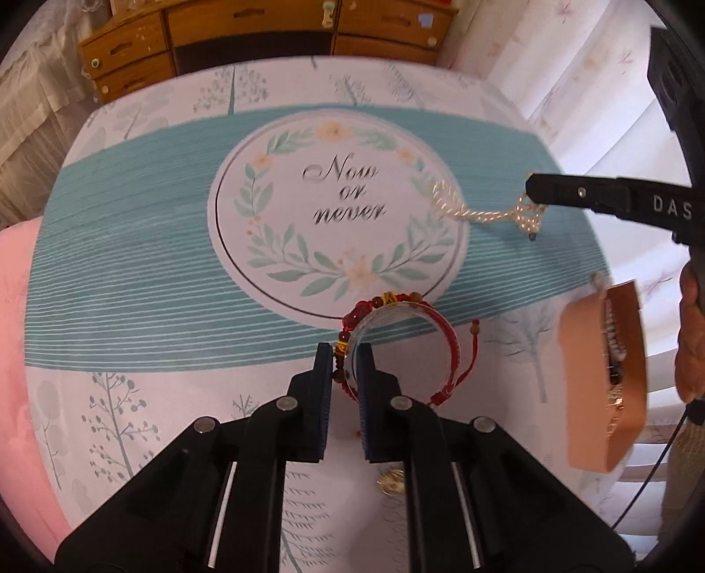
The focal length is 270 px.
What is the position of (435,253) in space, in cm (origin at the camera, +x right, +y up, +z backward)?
(6.5, 1.7, -18.9)

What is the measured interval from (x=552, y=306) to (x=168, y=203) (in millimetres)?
336

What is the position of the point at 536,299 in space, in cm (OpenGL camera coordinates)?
(16.5, -1.9, -19.1)

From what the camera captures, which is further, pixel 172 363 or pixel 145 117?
pixel 145 117

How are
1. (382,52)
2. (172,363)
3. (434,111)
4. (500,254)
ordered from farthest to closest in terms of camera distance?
(382,52)
(434,111)
(500,254)
(172,363)

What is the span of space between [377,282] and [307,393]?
102 millimetres

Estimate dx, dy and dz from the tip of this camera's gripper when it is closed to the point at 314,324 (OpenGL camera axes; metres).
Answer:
(-0.018, 0.007, -0.029)

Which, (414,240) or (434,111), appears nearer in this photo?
(414,240)

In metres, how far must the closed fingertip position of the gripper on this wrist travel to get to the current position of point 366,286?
0.053

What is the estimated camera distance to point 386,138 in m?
0.226

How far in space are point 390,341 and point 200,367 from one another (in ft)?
0.384

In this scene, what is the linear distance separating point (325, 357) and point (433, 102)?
31.5cm

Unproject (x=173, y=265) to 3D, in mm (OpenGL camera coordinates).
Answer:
(-117, 8, -157)

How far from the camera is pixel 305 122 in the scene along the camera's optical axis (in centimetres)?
21.9

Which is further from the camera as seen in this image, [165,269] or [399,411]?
[165,269]

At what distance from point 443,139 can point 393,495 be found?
31.0 cm

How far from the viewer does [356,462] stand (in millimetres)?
133

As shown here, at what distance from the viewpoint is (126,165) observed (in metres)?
0.179

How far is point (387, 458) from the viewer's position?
6.5 cm

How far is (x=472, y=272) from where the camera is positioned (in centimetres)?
18.9

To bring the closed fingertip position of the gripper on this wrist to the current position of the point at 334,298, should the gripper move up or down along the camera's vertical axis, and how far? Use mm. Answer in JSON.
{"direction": "up", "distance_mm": 22}

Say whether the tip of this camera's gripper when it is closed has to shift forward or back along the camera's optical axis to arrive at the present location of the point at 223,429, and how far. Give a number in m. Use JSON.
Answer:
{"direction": "back", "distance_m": 0.064}

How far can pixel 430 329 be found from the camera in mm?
168

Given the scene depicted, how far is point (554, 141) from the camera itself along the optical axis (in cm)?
36.3

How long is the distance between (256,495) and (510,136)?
1.348 ft

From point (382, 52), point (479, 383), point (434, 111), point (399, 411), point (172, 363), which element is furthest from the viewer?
point (382, 52)

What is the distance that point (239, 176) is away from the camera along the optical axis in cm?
18.8
